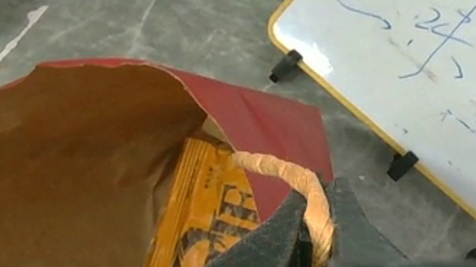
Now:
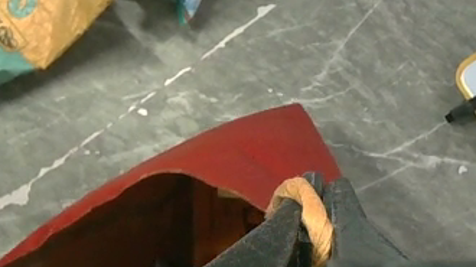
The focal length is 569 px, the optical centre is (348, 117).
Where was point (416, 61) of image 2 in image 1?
[224, 28]
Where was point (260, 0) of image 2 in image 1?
[27, 5]
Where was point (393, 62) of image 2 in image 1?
[200, 35]
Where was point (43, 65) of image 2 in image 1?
out of view
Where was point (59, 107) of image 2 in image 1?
out of view
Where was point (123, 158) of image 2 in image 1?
out of view
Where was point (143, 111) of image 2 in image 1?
out of view
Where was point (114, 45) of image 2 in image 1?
out of view
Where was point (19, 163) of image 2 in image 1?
out of view
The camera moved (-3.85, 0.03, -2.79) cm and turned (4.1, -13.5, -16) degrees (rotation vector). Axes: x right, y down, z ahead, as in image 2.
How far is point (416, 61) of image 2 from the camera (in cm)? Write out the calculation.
In image 1: (224, 28)
Lens distortion: small
Corrected for the turn = (224, 28) rotated by (-4.1, 13.5, 16) degrees = (382, 59)
Disparity in x = 382 − 416 = -34 px
Pixels from centre = 382 − 348 = 34 px
Depth = (focal length × move right − pixels from centre × move ahead) / disparity = (569 × (-3.85) − 34 × (-2.79)) / (-34) = (-2190.65 − (-94.86)) / (-34) = -2095.79 / (-34) = 61.6 cm
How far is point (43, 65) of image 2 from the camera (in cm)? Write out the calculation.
In image 1: out of view, so can't triangulate
Depth by eye ≈ 50.2 cm
